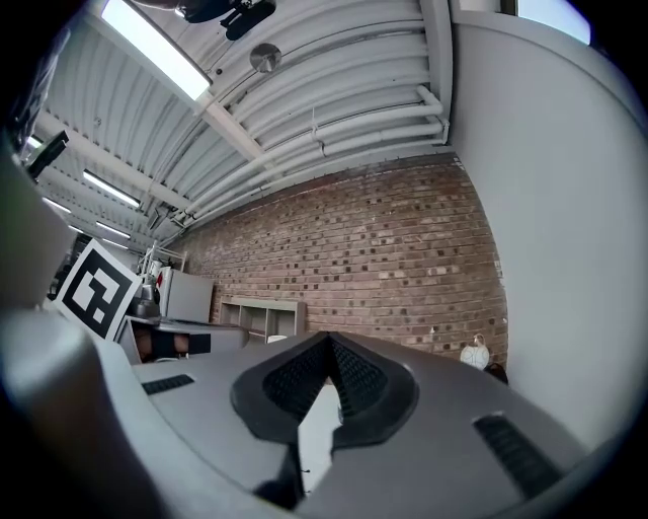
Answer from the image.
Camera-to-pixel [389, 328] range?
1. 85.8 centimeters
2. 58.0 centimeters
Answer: 1.
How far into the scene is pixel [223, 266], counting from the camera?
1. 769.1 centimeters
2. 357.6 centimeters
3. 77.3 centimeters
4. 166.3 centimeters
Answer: 4.
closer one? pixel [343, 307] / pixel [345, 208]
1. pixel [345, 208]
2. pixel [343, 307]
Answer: 2.
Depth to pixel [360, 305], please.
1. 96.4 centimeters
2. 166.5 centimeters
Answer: 1.
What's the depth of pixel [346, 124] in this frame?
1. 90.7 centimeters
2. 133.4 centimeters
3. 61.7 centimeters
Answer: 1.
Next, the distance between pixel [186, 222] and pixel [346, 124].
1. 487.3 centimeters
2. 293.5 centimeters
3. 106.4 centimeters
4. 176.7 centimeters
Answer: 2.
